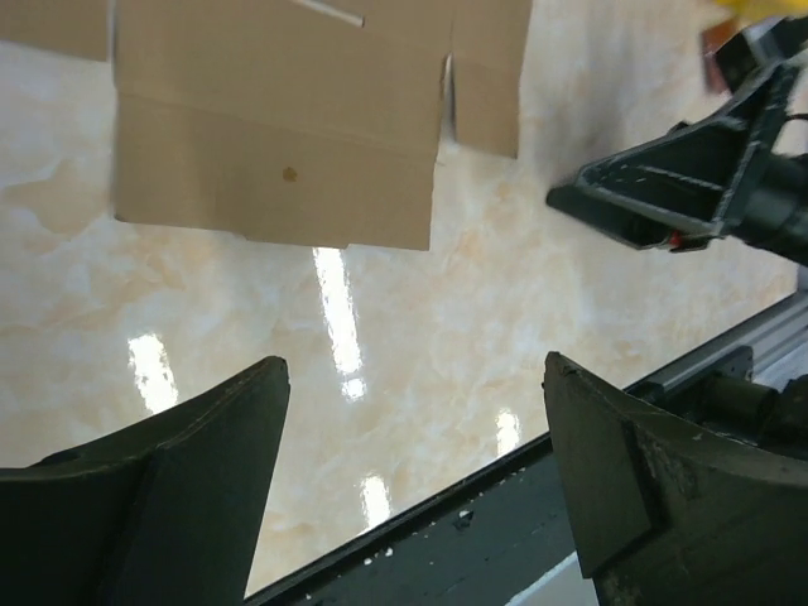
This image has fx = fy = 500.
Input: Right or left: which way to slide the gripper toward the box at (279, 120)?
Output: Confirmed: left.
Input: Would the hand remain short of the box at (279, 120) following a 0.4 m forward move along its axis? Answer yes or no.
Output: no
